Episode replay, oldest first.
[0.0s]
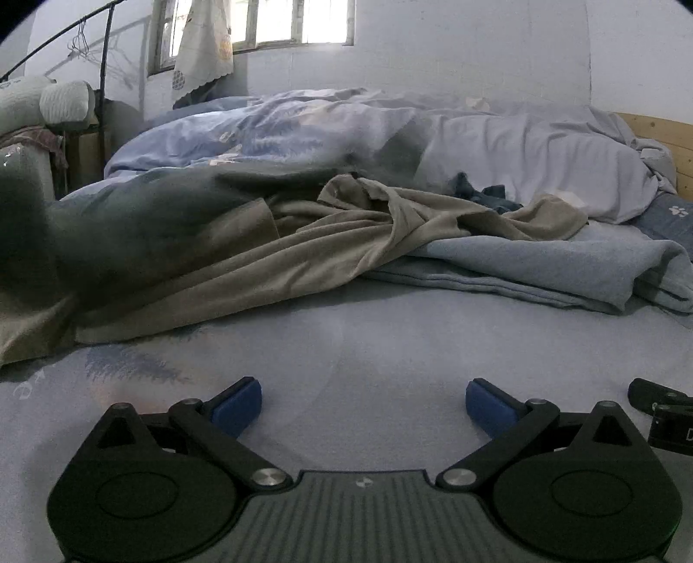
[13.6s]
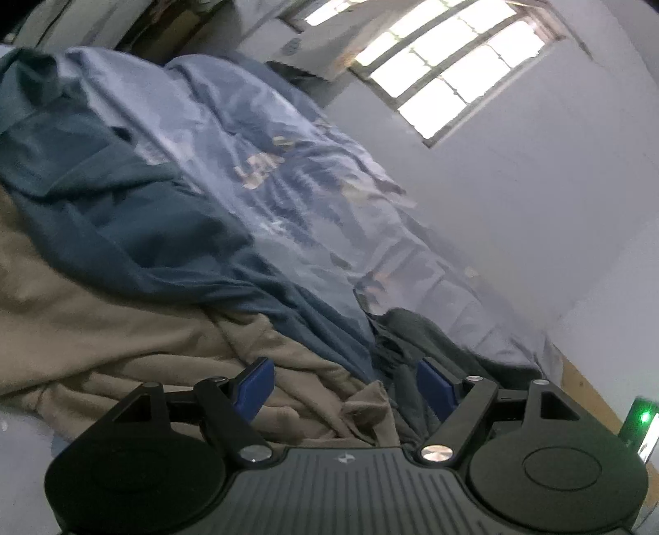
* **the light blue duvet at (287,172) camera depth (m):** 0.702
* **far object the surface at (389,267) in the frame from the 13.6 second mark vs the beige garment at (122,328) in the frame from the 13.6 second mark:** surface at (389,267) in the frame from the 13.6 second mark
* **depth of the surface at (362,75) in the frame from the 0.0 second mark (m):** 1.049
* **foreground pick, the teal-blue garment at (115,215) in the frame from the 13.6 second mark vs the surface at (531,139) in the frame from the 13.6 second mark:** teal-blue garment at (115,215) in the frame from the 13.6 second mark
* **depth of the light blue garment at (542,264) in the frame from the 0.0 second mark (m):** 0.218
